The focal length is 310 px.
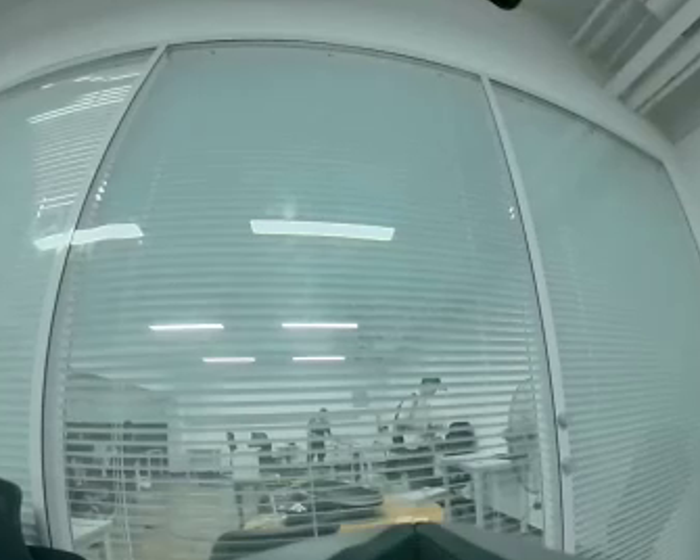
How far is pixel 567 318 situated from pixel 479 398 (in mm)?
307

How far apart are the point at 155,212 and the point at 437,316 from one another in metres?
0.60

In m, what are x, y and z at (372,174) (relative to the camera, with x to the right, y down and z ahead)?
(0.046, -0.234, 0.713)

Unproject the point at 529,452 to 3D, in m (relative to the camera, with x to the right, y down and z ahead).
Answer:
(0.363, 0.338, 0.503)

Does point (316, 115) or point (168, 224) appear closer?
point (168, 224)

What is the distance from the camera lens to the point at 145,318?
0.54m

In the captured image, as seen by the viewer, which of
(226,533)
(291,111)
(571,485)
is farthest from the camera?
(291,111)

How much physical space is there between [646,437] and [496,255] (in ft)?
2.08

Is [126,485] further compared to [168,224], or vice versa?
[168,224]

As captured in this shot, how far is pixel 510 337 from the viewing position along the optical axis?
0.60 metres

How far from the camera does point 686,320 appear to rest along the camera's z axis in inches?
27.19

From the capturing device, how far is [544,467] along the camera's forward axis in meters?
0.49

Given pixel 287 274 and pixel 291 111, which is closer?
pixel 287 274

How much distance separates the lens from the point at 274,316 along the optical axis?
0.56m

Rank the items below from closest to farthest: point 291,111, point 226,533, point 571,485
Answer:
point 226,533 → point 571,485 → point 291,111

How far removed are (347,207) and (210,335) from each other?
0.36 metres

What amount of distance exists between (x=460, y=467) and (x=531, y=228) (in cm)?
58.6

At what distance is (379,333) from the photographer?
57.1 centimetres

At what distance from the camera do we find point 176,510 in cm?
41.2

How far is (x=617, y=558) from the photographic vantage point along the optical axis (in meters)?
0.39

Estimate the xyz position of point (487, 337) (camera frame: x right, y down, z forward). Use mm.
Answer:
(278, 108, 591)

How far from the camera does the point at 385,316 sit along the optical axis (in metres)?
0.58

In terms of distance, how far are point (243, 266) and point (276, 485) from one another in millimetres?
391
